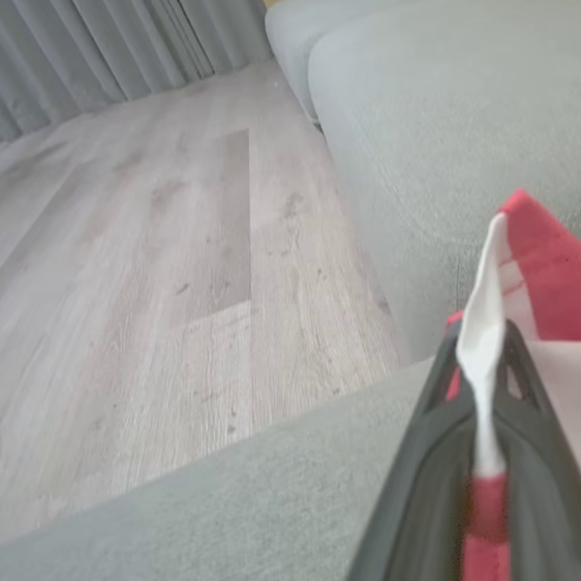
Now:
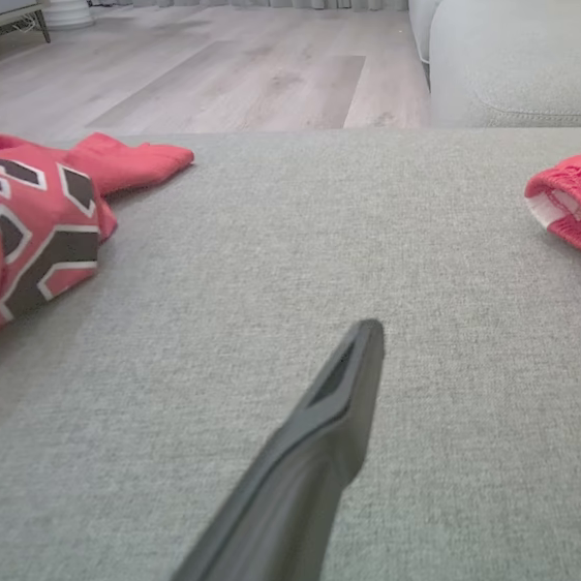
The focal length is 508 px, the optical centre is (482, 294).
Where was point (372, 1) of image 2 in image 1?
[234, 58]
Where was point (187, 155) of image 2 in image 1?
out of view
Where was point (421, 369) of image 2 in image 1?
out of view
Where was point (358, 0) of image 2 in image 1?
[218, 62]
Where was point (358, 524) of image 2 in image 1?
out of view
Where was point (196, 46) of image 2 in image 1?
[57, 178]
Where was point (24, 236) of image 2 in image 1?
out of view
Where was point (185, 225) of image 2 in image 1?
out of view
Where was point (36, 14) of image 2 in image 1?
out of view
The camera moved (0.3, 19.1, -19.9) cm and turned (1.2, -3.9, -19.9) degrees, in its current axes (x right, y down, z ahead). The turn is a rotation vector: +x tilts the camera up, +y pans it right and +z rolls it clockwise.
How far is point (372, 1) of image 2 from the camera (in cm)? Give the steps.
Same point in image 1: (234, 58)
Lens distortion: small
Without the rotation = (234, 58) rotated by (-1.2, 3.9, 19.9) degrees = (366, 14)
Parallax in y = 14 - 1 = 13 px
Pixels from centre = 14 - 294 = -280 px
Depth = (focal length * move down - pixels from centre * move ahead) / parallax = (508 * 19.1 - (-280) * (-19.9)) / 13 = (9702.8 - 5572) / 13 = 4130.8 / 13 = 317.8 cm
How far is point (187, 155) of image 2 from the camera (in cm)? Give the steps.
Same point in image 1: out of view, so can't triangulate
Depth by eye ≈ 31.4 cm
